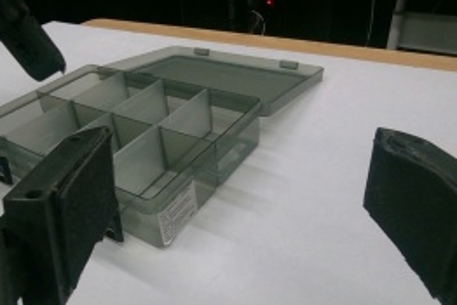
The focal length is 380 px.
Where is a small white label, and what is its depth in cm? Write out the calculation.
Location: (182, 210)
Opposite edges: (160, 233), (195, 191)
Apparent size = sqrt((195 - 160)^2 + (233 - 191)^2) = 55 px
Actual size ≈ 3.4 cm
Depth = focal length * actual size / apparent size = 380 * 3.4 / 55 = 23.5 cm
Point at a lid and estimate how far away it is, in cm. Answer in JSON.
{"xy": [271, 79], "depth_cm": 40.3}
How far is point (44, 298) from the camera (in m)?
0.07
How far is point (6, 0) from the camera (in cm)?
24.2
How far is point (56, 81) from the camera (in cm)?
35.8
